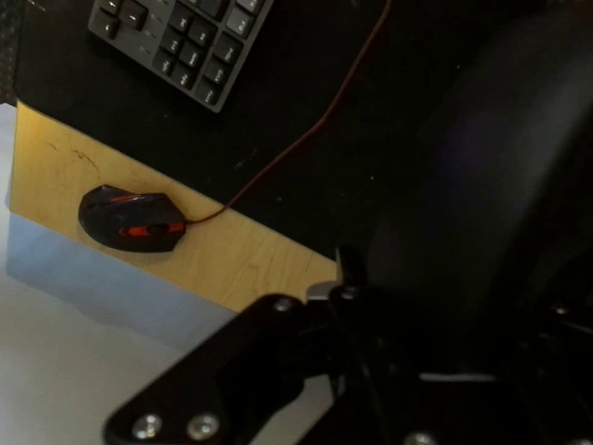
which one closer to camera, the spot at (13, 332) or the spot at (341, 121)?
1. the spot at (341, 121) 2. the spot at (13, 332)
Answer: 1.
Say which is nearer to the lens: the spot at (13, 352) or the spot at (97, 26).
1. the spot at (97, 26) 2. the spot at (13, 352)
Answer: 1.
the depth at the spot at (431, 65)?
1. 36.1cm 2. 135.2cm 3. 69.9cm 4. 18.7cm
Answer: 1.
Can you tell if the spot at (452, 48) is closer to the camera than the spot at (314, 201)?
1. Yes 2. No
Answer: 1.
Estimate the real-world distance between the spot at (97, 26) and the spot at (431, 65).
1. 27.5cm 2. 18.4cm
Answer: 1.
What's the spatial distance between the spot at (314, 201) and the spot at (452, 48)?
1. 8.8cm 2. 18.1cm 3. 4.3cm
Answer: 2.
